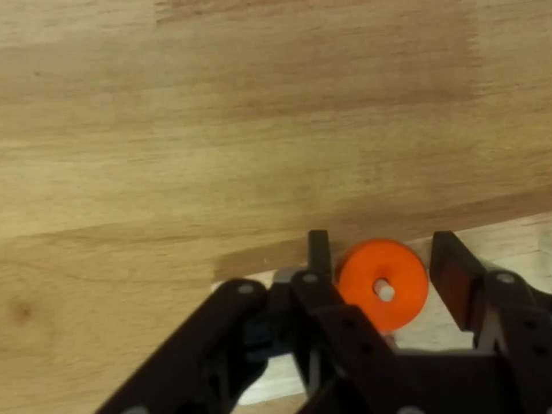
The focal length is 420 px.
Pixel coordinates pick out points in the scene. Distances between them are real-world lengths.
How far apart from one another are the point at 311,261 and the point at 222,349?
0.165 ft

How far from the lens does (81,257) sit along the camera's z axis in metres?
0.19

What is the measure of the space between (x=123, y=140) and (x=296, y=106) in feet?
0.24

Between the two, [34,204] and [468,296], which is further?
[34,204]

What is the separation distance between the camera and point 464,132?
0.592 ft

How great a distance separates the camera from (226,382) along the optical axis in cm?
10.7

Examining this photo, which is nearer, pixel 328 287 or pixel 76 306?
pixel 328 287

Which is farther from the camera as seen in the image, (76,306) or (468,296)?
(76,306)

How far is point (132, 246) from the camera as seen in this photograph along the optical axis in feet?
0.61

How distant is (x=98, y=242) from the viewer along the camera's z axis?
0.19 meters

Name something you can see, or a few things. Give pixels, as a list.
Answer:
- ring (385,313)

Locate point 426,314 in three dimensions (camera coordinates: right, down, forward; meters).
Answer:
(0.068, 0.049, 0.186)

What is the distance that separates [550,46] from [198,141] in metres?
0.16

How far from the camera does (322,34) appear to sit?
0.18 meters

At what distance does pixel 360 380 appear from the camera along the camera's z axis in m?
0.08

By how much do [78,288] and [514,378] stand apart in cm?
17.2

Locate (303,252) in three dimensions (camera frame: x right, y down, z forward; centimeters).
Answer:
(1.2, 2.0, 18.6)

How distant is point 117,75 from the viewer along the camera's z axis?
181 millimetres
